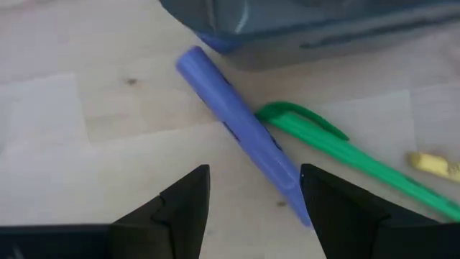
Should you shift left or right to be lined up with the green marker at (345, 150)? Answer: right
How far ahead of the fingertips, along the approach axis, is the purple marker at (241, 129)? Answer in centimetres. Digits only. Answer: 3
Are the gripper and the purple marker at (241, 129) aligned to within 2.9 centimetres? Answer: yes
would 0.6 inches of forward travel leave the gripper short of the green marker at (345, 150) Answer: yes
